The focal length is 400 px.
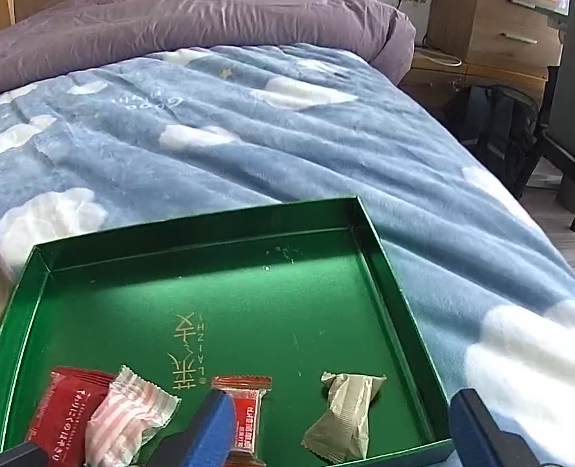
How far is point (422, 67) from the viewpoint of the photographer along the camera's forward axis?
4.445 ft

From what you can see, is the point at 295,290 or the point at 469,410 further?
the point at 295,290

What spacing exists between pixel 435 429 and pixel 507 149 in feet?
4.425

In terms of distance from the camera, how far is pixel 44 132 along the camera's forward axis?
0.595 metres

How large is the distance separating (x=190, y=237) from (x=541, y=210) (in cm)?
141.6

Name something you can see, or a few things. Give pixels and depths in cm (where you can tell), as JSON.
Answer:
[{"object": "red flat packet", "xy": [66, 422], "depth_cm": 20.4}, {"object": "small red wrapped snack", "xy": [241, 418]}, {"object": "beige-green packet", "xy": [348, 415], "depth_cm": 19.3}, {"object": "green tray", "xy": [199, 286], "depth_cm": 30.3}, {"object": "purple duvet", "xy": [186, 28], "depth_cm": 98.2}, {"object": "pink striped candy", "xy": [128, 422], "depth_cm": 19.3}]

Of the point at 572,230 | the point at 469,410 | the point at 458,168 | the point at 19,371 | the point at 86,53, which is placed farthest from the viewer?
the point at 572,230

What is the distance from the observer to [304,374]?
23.7cm

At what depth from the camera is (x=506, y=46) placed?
1314 millimetres

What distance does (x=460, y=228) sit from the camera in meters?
0.335

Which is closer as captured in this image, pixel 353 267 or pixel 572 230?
pixel 353 267

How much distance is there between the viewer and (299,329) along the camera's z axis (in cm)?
26.7

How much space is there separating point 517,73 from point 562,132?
77.9cm

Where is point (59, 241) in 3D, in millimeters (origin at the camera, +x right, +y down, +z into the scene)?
(-204, 0, 315)

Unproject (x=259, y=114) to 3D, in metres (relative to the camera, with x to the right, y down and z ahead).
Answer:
(-0.045, -0.180, 0.579)

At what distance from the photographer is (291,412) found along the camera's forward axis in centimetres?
21.7

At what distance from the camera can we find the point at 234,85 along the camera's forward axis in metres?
0.717

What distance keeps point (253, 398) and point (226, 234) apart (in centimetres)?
16.0
